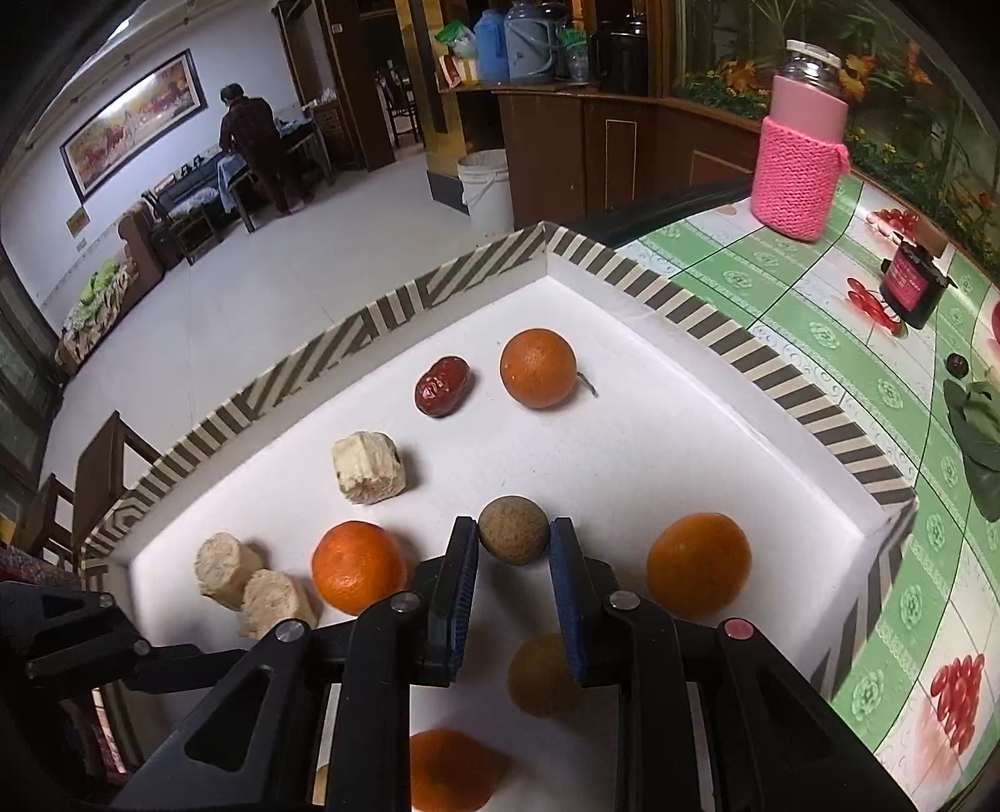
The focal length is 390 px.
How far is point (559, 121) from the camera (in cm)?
97.4
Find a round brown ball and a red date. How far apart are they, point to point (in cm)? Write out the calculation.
Round brown ball: pixel (512, 523), depth ~ 11.3 cm
Red date: pixel (442, 387), depth ~ 15.4 cm
Offset across the image ~ 5.3 cm
Depth offset = 15.4 - 11.3 = 4.1 cm
Distance = sqrt(offset across the image**2 + depth offset**2) = sqrt(5.3**2 + 4.1**2) = 6.7 cm
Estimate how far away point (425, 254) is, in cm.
162.8
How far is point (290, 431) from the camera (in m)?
0.166
